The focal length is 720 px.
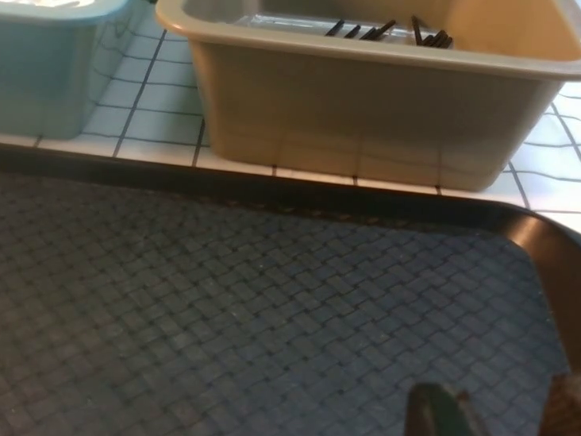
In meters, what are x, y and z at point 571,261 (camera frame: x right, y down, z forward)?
(0.133, 0.021, 0.354)

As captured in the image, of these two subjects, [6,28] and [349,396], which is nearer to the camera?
[349,396]

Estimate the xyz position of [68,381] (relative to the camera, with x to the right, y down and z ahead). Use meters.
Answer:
(-0.089, 0.066, 0.282)

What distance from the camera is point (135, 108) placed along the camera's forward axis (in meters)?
0.476

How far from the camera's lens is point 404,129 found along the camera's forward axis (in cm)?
40.3

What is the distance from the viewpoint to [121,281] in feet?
1.096

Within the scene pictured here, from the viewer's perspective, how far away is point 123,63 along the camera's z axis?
1.724 feet

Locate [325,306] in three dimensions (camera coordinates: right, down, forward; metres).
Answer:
(0.016, 0.041, 0.337)

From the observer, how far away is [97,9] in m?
0.369

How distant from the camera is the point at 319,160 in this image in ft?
1.407

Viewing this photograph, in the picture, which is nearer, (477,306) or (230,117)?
(477,306)

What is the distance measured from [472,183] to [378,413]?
19.4 cm

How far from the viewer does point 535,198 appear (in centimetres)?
43.6

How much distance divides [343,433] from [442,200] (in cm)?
17.0

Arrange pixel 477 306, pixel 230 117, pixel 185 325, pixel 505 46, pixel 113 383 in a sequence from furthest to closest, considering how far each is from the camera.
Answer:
pixel 505 46
pixel 230 117
pixel 477 306
pixel 185 325
pixel 113 383

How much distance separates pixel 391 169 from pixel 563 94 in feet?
0.675

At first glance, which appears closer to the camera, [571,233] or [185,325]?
[185,325]

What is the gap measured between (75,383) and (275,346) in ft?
0.280

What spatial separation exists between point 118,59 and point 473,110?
25.1 centimetres

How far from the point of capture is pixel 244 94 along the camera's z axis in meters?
0.392

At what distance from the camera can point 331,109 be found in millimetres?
395

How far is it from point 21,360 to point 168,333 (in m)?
0.062

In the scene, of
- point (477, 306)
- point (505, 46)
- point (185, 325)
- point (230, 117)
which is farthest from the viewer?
point (505, 46)
